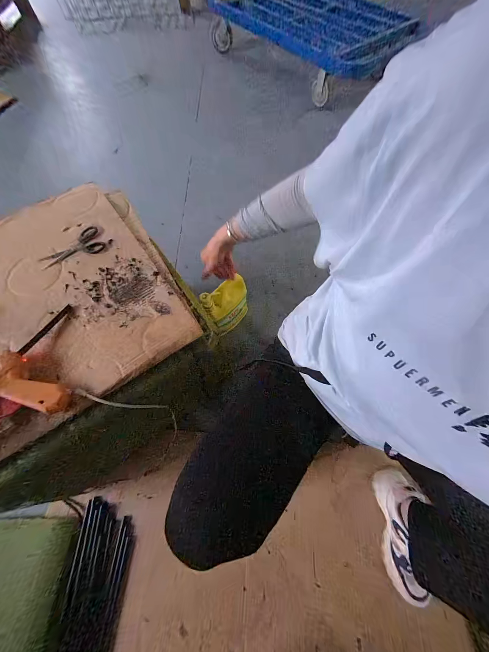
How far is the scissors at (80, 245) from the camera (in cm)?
56.1
